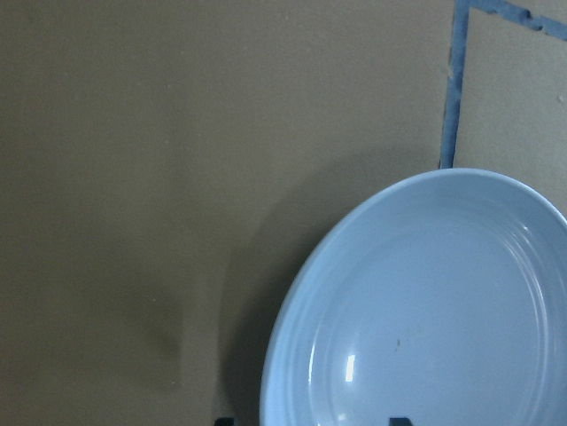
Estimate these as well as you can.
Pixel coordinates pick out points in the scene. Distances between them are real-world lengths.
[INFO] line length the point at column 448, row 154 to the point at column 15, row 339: 22 centimetres
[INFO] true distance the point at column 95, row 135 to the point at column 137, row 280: 6 centimetres
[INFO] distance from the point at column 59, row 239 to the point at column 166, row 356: 6 centimetres
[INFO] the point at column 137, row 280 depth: 17 centimetres
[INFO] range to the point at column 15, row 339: 16 centimetres
